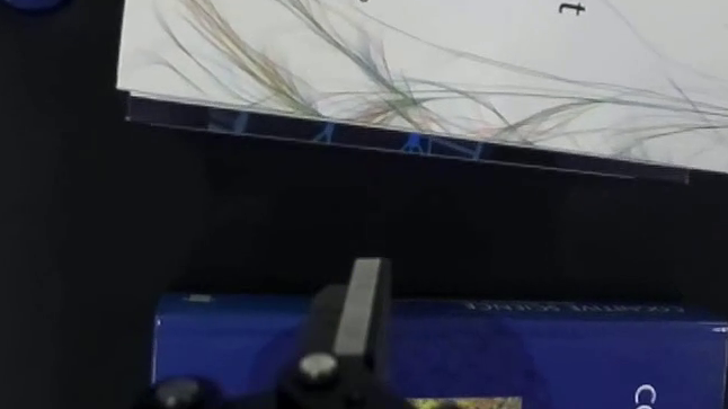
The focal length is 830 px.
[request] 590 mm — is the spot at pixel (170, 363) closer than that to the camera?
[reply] yes
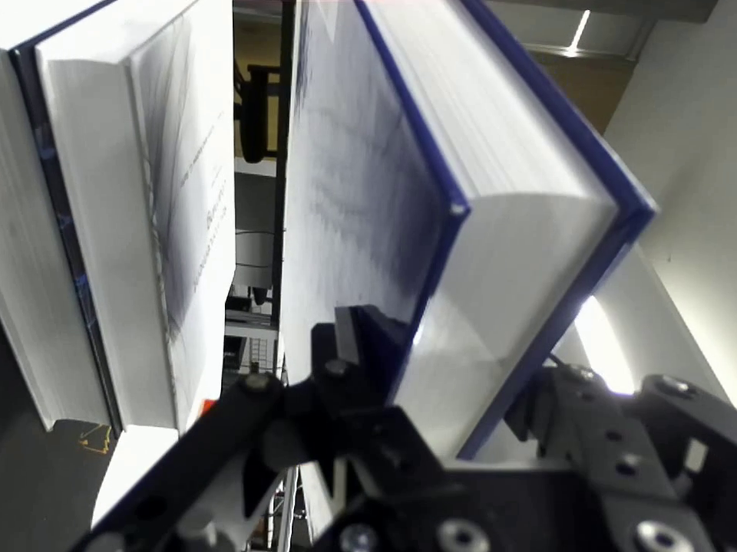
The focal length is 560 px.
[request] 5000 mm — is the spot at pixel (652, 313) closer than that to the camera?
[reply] yes
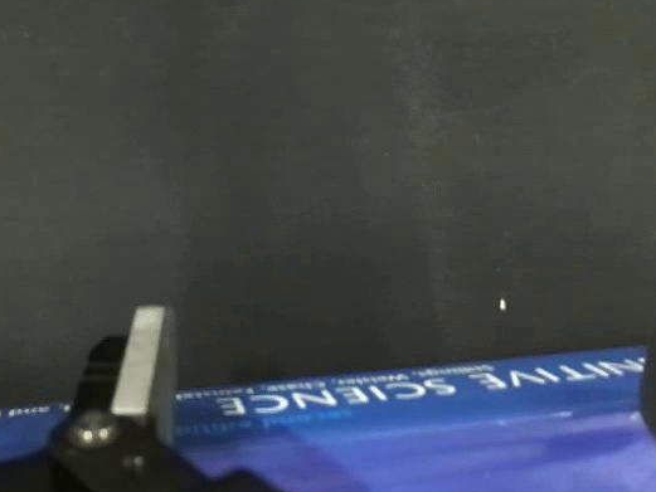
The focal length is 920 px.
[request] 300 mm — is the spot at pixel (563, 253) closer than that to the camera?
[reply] yes
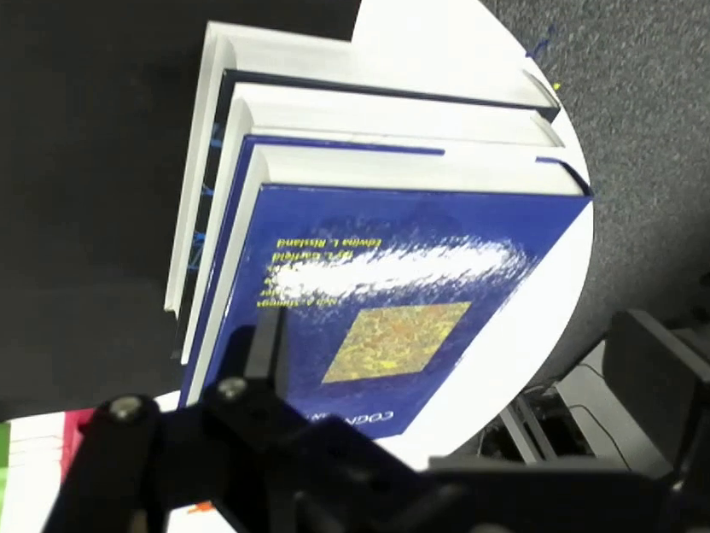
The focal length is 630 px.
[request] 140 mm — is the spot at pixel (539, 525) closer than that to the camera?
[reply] yes
